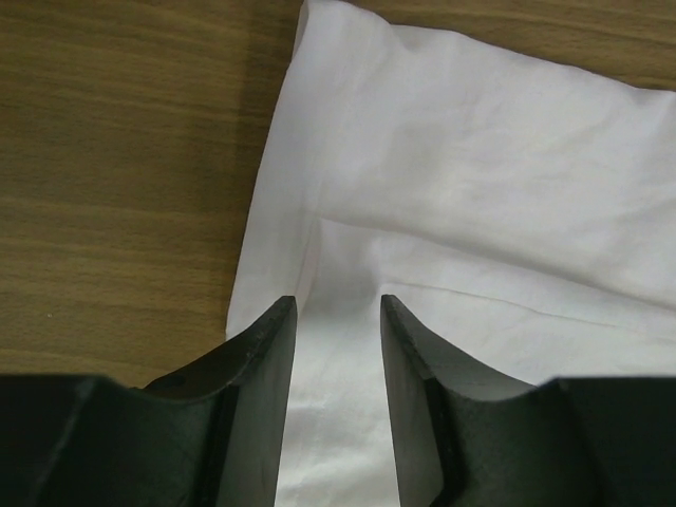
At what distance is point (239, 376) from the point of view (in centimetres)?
7.6

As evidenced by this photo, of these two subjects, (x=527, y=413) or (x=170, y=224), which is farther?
(x=170, y=224)

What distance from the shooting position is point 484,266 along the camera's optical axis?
17.6 centimetres

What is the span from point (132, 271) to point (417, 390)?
0.139 m

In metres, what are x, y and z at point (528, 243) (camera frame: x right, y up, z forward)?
(0.082, 0.002, 0.177)

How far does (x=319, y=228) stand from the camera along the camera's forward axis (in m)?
0.164

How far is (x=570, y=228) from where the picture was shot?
17.6cm

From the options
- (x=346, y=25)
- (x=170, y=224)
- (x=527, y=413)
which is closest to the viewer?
(x=527, y=413)

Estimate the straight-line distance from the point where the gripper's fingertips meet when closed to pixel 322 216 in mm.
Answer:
35

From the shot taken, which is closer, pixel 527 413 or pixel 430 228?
pixel 527 413

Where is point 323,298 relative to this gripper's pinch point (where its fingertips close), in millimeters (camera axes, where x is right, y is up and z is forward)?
(-5, -3, 19)

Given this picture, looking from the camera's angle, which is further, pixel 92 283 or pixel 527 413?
pixel 92 283

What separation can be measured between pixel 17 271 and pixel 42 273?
0.010 meters

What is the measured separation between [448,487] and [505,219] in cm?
13.2

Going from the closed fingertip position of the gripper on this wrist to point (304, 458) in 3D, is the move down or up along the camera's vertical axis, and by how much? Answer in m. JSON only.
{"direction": "down", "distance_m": 0.079}

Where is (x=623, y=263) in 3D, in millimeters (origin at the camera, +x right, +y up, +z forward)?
(127, -7, 181)

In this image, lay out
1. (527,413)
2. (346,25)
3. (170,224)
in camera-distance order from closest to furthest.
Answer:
1. (527,413)
2. (346,25)
3. (170,224)

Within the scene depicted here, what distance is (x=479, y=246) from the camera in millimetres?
177

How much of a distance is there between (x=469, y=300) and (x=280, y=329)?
10.1cm

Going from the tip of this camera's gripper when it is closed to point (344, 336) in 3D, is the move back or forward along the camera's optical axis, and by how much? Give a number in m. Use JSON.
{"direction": "forward", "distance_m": 0.026}

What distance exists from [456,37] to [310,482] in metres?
0.201

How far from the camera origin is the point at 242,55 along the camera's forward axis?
15.3 centimetres

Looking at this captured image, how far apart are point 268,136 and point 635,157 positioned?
15.1cm

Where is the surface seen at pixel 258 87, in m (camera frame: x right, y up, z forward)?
(-0.031, 0.061, 0.156)

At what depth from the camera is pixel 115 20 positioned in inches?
5.82

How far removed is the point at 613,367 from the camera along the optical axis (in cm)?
19.4

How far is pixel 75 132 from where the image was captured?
15.6 cm
